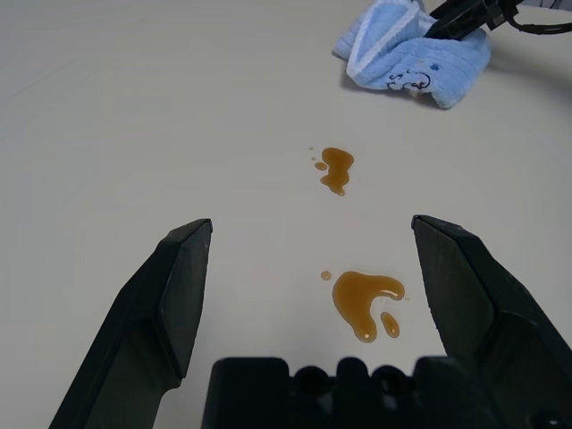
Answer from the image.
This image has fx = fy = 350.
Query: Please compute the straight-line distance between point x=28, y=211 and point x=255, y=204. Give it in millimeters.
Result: 176
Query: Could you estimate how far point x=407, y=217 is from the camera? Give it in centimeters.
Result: 29.9
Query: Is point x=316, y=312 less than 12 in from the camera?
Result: yes
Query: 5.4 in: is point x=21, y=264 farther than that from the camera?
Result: yes
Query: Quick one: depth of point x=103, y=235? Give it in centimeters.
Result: 26.2
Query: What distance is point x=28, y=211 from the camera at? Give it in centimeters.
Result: 27.0
